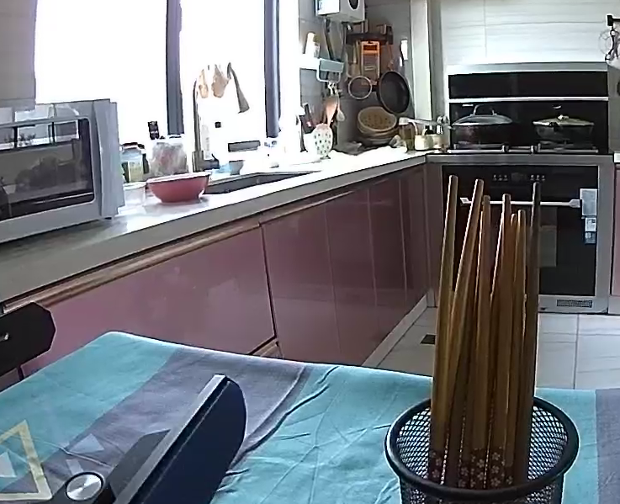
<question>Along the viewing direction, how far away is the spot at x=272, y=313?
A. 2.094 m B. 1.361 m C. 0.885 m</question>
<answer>B.</answer>
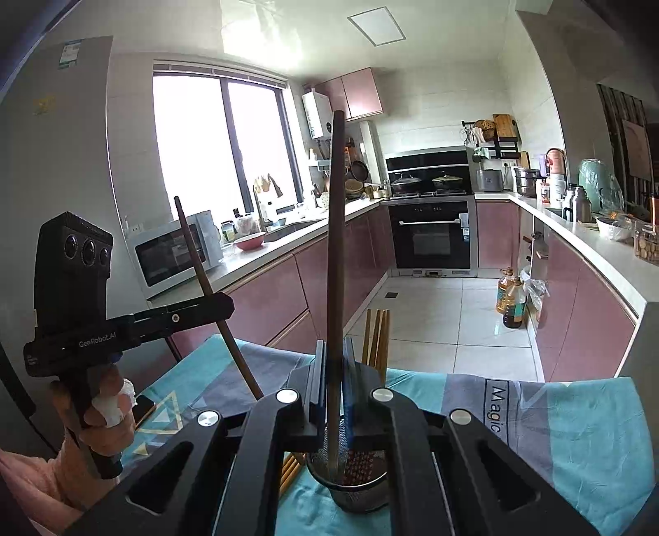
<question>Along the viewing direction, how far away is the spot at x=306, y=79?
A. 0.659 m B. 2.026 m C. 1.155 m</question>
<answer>B.</answer>
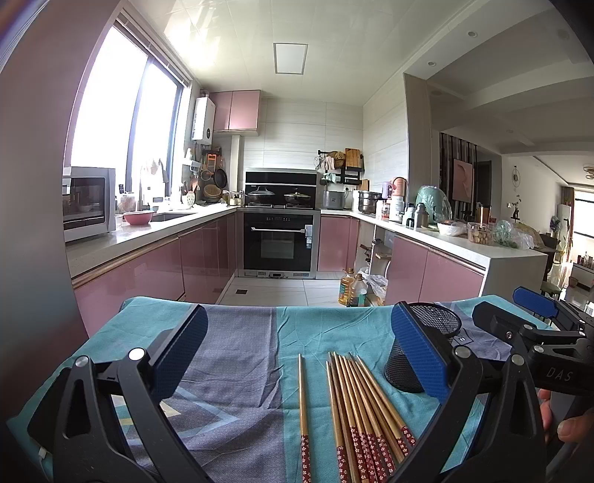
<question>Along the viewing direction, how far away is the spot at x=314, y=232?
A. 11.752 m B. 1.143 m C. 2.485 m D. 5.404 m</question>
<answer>C.</answer>
